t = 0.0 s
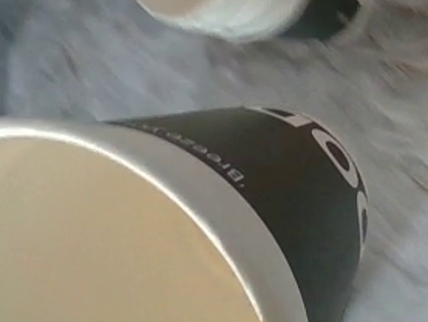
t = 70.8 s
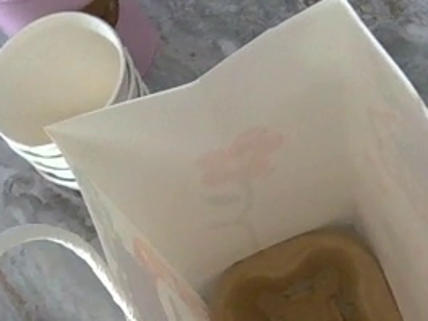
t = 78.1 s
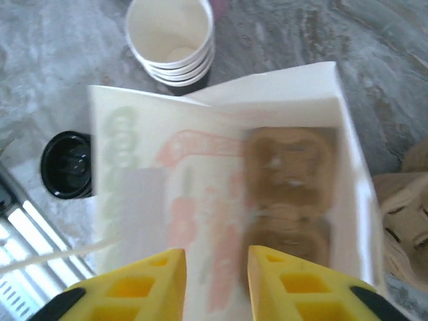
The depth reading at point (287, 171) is 29.2 centimetres.
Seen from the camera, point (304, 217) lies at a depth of 29.2 centimetres.
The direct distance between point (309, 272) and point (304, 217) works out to 23.6 centimetres.
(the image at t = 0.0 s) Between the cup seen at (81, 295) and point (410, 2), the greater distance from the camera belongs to point (410, 2).
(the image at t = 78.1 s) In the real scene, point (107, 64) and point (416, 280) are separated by 49.2 centimetres, point to point.
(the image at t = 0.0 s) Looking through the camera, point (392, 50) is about 40.2 centimetres away.
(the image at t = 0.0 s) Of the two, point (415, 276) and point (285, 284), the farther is point (415, 276).
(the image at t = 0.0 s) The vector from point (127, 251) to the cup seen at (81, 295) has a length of 1.5 centimetres.
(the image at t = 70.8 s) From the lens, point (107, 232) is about 20.5 centimetres away.
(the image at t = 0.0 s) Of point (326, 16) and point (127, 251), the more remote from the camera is point (326, 16).
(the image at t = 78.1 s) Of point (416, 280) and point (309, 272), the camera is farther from point (416, 280).
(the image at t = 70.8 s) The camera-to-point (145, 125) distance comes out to 22.3 centimetres.
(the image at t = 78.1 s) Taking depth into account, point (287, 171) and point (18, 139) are 42.2 centimetres apart.
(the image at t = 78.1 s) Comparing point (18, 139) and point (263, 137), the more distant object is point (18, 139).
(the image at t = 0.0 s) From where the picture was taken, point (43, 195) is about 14.0 centimetres away.
